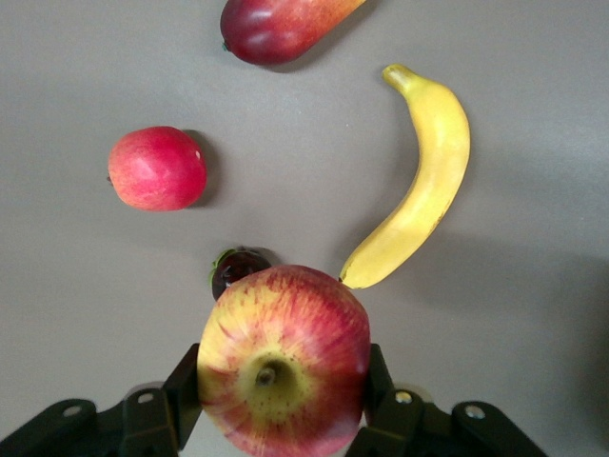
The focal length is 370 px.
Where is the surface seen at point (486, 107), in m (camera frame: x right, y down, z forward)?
(0.145, -0.102, 0.297)

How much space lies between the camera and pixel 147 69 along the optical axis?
0.339m

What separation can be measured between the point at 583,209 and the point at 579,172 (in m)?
0.032

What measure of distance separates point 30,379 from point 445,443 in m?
0.553

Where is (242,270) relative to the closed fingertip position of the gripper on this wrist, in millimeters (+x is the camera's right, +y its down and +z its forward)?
(-47, -29, 160)

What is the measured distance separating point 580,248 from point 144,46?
1.395 ft

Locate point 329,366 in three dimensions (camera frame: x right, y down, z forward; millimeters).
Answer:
(8, 46, 126)

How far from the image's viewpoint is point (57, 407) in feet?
0.338

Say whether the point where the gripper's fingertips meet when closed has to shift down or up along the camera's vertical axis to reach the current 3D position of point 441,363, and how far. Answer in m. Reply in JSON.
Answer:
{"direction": "down", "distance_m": 0.067}

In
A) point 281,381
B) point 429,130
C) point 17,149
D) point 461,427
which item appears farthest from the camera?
point 17,149

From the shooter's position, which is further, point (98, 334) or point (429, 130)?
point (98, 334)

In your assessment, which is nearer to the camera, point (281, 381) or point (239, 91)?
point (281, 381)

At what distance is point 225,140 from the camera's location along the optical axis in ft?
1.126

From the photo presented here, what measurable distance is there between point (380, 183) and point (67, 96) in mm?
316

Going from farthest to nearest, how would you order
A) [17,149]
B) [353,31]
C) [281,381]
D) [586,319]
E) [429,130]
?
[17,149] > [586,319] > [353,31] > [429,130] > [281,381]

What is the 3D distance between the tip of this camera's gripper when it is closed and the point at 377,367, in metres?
0.048

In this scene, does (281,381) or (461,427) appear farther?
(281,381)

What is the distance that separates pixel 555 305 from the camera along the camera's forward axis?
1.076 feet

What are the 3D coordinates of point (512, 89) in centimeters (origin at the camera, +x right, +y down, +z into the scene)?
(16.3, -11.4, 29.1)

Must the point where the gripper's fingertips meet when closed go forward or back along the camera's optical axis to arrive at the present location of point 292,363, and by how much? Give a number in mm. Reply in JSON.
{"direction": "back", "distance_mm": 38}

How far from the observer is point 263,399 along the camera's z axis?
129 millimetres

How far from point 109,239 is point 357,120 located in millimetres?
286

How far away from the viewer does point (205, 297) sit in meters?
0.391

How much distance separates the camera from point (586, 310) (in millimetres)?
324

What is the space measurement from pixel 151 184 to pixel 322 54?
6.97 inches

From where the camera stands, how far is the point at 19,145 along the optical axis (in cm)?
38.3

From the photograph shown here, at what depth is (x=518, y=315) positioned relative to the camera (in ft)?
1.104
